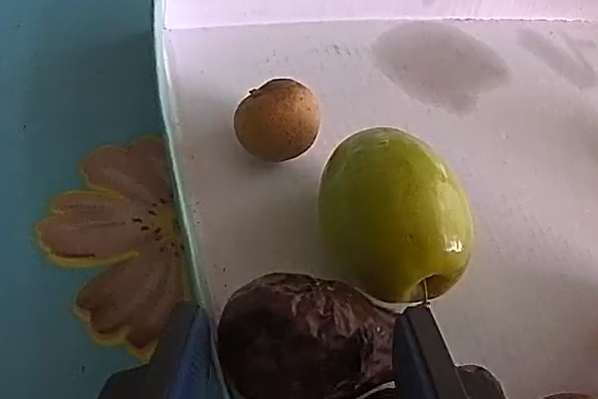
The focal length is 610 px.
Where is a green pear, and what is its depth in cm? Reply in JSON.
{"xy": [392, 210], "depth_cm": 14.9}
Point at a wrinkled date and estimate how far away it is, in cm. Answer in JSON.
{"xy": [298, 339], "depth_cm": 12.9}
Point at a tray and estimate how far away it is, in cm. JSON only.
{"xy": [558, 89], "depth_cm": 25.0}
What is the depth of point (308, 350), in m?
0.128
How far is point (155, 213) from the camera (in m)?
0.180
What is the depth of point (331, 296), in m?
0.136
